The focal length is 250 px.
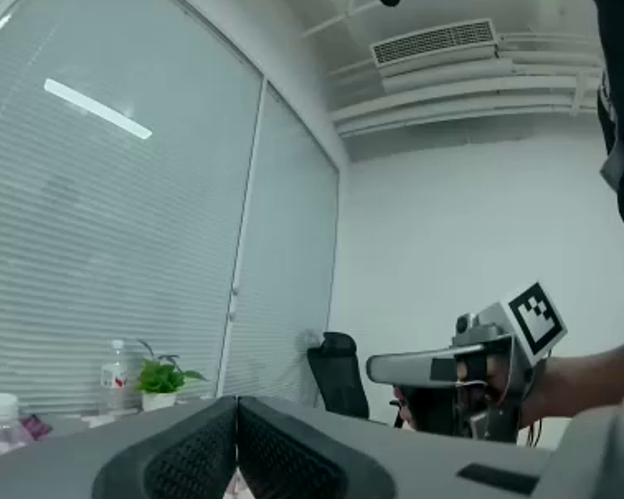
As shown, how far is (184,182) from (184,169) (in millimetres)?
51

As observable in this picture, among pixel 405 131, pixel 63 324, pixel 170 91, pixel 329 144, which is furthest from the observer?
pixel 405 131

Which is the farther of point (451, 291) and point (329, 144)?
point (329, 144)

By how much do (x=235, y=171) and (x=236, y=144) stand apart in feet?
0.448

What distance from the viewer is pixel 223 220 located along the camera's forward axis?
98.6cm

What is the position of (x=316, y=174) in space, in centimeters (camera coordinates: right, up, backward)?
(4.3, 55.4, -186.2)

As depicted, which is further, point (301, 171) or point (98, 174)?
point (301, 171)

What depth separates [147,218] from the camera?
2.201ft

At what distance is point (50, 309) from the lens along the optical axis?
0.383m

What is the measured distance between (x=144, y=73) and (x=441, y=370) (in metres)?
1.101

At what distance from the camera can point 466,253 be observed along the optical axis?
183.7cm

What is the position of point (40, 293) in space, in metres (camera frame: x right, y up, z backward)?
(-0.648, -0.094, -0.366)

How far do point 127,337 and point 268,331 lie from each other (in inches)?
29.02

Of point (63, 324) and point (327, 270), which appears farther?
point (327, 270)

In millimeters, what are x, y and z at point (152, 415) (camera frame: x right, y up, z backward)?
(-56, -63, -67)

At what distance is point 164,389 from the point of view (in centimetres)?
53.2

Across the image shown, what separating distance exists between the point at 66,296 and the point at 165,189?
47.4cm

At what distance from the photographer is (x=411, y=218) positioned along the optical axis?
2051 mm

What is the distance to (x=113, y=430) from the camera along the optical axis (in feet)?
0.167

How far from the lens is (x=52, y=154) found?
40.3 cm

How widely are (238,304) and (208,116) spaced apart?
32.68 inches

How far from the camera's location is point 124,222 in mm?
599

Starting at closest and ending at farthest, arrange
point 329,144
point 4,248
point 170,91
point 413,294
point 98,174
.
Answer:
1. point 4,248
2. point 98,174
3. point 170,91
4. point 413,294
5. point 329,144
